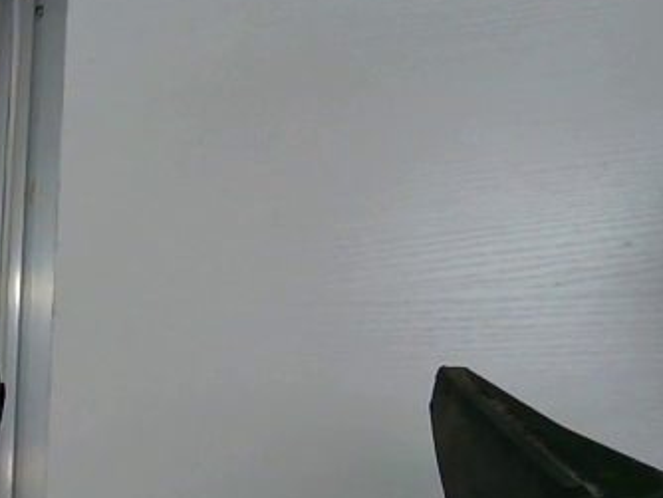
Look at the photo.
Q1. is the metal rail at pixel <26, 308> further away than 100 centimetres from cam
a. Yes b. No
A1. b

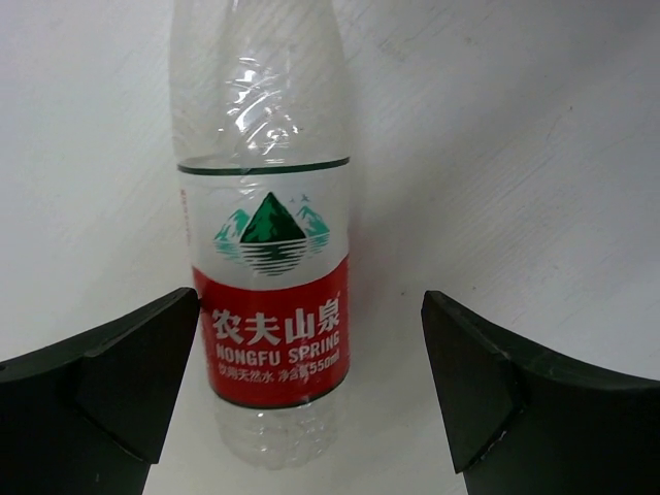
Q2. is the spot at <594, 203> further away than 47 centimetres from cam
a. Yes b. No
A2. b

